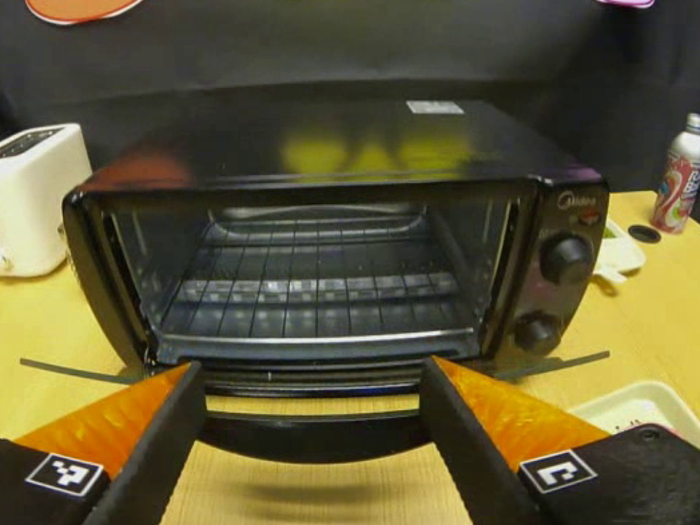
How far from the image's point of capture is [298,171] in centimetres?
22.6

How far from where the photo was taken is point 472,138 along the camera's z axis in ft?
0.918

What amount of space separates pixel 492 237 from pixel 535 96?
53.3cm

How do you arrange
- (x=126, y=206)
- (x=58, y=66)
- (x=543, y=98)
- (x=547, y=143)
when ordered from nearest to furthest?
(x=126, y=206)
(x=547, y=143)
(x=58, y=66)
(x=543, y=98)

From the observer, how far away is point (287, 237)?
1.419ft

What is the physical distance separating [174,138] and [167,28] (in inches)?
15.62

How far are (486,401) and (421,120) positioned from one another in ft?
0.877

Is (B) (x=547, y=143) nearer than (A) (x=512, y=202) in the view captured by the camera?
No

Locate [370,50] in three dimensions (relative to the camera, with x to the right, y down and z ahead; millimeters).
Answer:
(38, -371, 586)

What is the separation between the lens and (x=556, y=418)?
10.8 centimetres

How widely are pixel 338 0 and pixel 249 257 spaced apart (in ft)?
1.557

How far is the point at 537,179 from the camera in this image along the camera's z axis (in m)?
0.218

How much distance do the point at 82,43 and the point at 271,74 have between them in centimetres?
33.5

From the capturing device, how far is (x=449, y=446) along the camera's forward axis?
0.398 ft

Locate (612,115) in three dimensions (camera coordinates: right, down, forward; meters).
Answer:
(0.521, -0.295, 0.670)

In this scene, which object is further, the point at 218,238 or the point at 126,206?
the point at 218,238

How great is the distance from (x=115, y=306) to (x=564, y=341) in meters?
0.375

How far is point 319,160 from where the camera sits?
0.242 metres

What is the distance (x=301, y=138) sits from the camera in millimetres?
285

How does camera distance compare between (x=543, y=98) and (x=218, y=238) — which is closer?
(x=218, y=238)

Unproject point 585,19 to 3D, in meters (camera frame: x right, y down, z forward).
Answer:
(0.442, -0.465, 0.560)

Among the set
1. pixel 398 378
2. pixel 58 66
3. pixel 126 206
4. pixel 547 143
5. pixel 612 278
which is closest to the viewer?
pixel 126 206

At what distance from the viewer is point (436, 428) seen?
0.137 metres
